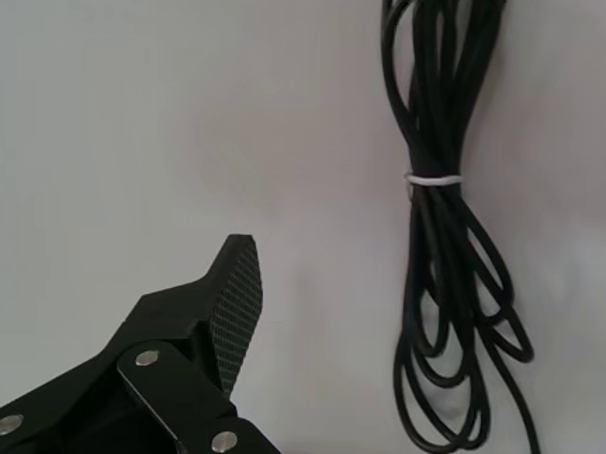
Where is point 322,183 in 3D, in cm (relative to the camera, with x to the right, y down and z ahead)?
(0.7, -1.4, 20.5)

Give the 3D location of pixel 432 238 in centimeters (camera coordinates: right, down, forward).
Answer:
(3.9, 0.3, 18.0)

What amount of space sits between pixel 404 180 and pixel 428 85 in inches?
1.36

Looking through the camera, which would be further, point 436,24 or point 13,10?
point 13,10

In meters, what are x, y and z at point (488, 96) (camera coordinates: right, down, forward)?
(0.056, -0.040, 0.179)

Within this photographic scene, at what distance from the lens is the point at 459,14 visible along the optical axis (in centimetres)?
17.5

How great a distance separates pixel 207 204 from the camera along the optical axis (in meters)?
0.224

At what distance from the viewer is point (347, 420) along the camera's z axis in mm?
221

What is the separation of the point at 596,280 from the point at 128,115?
16.9 centimetres

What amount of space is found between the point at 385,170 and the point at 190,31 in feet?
0.266

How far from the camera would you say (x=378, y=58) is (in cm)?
18.8

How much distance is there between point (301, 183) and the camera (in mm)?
208

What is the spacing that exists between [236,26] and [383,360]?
0.122 m

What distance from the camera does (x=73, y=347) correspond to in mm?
263

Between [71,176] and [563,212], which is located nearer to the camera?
[563,212]

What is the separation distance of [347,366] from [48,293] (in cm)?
12.5

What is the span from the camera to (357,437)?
22.1 centimetres

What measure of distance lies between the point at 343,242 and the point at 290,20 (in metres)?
0.074

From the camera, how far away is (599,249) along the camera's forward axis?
6.88 inches

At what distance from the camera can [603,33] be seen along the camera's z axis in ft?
0.531
